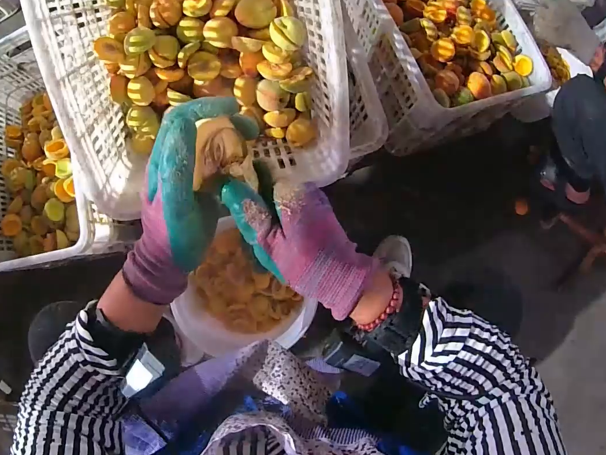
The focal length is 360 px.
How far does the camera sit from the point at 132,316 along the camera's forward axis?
0.264 m

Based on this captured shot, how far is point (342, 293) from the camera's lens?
0.862ft

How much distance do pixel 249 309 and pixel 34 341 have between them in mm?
426

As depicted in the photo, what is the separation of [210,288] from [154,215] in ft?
1.566

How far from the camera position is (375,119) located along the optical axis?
1.826ft

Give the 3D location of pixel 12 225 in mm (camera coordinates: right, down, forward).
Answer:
(-695, 13, 650)

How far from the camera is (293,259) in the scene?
9.94 inches

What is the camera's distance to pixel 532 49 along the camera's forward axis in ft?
1.995

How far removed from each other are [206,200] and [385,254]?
58.0cm

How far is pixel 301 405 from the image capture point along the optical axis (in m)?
0.412

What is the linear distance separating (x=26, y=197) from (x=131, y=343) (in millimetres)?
656

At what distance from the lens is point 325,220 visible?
27.1 centimetres

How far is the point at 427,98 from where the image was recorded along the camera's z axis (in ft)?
1.857

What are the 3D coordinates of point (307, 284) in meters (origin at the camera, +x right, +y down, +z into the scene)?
(0.004, 0.042, 0.260)

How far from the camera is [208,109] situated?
9.24 inches

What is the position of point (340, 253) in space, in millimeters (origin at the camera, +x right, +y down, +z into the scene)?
(28, 19, 266)

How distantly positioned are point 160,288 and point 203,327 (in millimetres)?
400
